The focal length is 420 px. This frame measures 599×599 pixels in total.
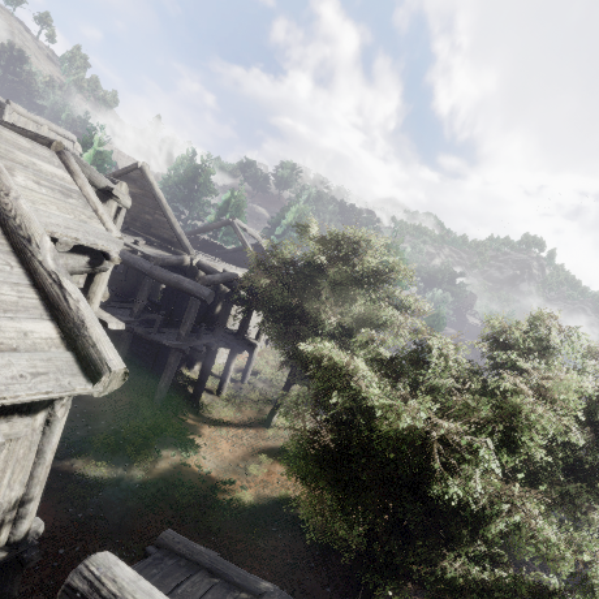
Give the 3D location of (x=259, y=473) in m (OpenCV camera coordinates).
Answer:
(-1.48, 6.59, 15.16)

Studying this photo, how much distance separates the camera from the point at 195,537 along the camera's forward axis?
1154 cm

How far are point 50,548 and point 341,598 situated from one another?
24.7 ft

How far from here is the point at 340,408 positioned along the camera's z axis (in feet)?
26.5

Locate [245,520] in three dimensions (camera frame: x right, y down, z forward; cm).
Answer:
(-170, 701, 1262)

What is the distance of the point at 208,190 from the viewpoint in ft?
156

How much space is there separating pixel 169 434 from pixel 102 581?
13.1m

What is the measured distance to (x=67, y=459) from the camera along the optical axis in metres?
12.6

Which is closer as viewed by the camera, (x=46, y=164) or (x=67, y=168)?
(x=46, y=164)

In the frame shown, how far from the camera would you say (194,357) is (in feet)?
69.8

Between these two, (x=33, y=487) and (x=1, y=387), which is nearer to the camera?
(x=1, y=387)

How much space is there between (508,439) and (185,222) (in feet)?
145

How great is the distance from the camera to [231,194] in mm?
40452

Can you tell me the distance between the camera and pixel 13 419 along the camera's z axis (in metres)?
5.29

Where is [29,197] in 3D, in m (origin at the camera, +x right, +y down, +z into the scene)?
(-4.71, -1.74, 7.52)

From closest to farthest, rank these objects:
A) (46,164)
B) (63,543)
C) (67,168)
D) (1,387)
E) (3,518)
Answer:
(1,387), (3,518), (46,164), (67,168), (63,543)

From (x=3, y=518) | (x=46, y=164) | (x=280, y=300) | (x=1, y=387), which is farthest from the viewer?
(x=280, y=300)

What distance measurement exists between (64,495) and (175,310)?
9045mm

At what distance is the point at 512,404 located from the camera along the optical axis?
6851 mm

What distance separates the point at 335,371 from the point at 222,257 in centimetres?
2756

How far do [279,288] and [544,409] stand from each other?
32.0 ft

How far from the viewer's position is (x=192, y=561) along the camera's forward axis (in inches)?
282
